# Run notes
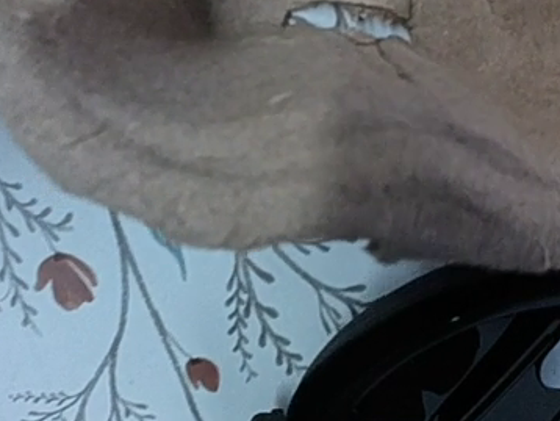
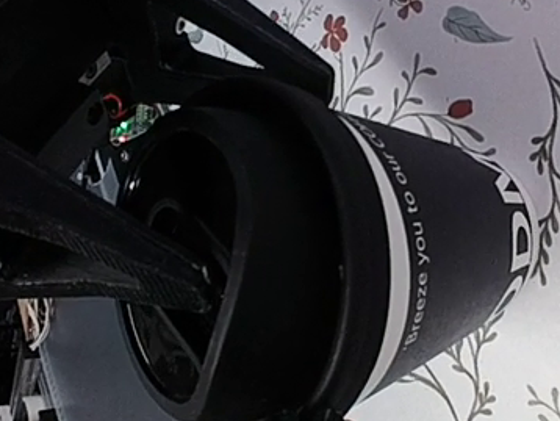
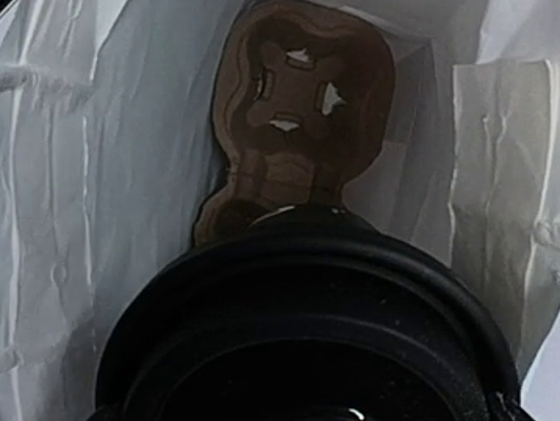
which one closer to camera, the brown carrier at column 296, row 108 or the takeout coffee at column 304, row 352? Comparing how far the brown carrier at column 296, row 108 and the takeout coffee at column 304, row 352 are from the camera, the nearer is the takeout coffee.
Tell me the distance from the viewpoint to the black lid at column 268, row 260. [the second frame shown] The depth of the black lid at column 268, row 260 is 8.7cm.
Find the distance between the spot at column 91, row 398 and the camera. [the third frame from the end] The camera depth at the spot at column 91, row 398 is 10.2cm.
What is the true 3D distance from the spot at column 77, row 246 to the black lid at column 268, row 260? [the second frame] A straight line from the spot at column 77, row 246 to the black lid at column 268, row 260 would be 4.0cm long.
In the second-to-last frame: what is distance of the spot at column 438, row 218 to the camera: Looking through the camera, the spot at column 438, row 218 is about 10.9cm away.
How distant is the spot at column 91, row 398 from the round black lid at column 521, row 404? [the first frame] The estimated distance from the spot at column 91, row 398 to the round black lid at column 521, row 404 is 8.7cm.
